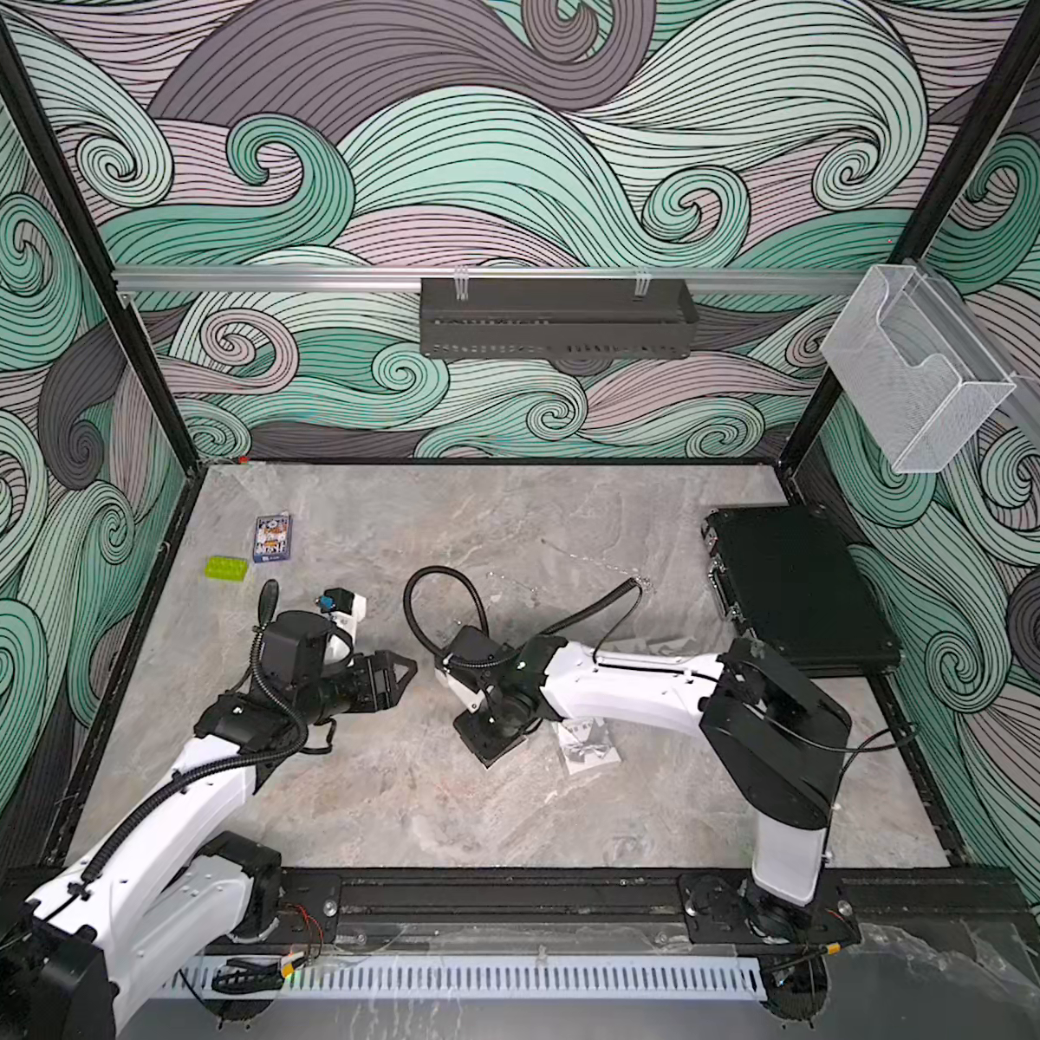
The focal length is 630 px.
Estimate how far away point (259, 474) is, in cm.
122.4
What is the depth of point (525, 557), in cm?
109.7
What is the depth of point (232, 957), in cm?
72.7
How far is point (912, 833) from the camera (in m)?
0.806
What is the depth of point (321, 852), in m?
0.795
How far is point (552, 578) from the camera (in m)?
1.068
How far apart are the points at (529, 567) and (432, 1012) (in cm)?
61.8
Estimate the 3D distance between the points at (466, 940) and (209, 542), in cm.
73.1
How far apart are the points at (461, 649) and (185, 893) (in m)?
0.345
